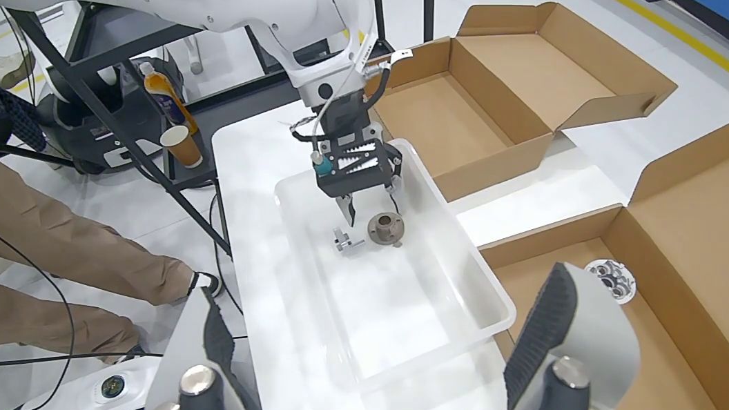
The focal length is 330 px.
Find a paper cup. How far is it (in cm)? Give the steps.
Pixel: (176, 140)
Edges: (168, 128), (196, 165)
Size in pixels = sqrt((196 - 168)**2 + (165 - 128)**2) = 46 px
Physical size ~ 11.2 cm
Depth = focal length * physical size / size in pixels = 330 * 11.2 / 46 = 80.3 cm
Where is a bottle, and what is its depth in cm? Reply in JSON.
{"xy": [157, 85], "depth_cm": 87.0}
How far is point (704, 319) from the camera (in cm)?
34.5
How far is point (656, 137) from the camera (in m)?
1.266
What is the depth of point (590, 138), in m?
1.286
